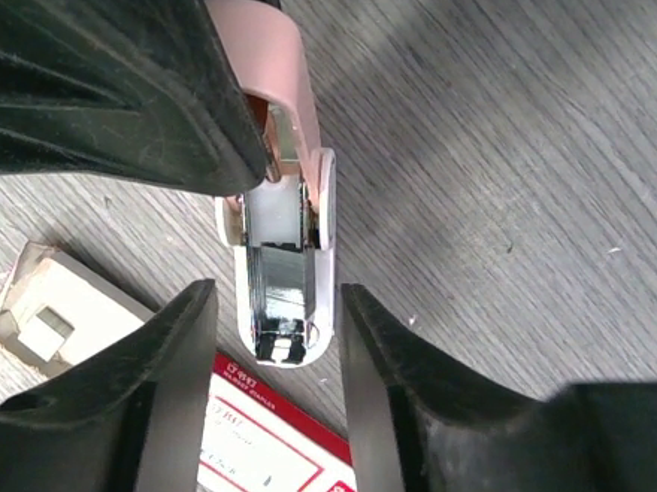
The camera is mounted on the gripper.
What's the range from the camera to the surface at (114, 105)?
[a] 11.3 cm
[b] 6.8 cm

[b]

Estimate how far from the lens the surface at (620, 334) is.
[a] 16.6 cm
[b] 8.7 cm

[a]

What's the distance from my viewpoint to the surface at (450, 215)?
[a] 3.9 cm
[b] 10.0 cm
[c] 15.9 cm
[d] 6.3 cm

[c]

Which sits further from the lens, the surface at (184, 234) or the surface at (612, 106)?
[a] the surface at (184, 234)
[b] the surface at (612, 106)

[a]

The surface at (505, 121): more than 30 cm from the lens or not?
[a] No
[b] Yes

[a]

